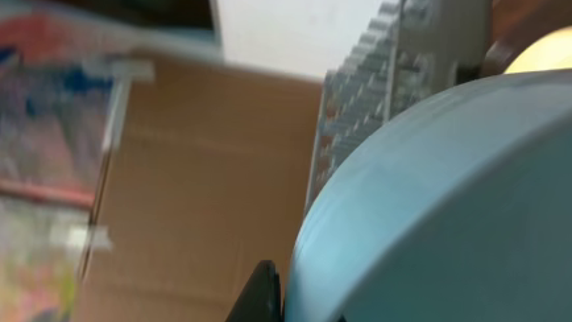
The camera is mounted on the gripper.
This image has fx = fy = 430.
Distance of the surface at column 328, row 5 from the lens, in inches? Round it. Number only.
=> 29
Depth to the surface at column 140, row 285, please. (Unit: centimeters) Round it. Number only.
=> 108
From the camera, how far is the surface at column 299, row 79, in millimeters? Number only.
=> 1131
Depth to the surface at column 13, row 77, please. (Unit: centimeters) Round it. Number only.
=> 111
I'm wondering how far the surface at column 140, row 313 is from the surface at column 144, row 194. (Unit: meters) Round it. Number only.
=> 0.29
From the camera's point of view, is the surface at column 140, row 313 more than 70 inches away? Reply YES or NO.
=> NO
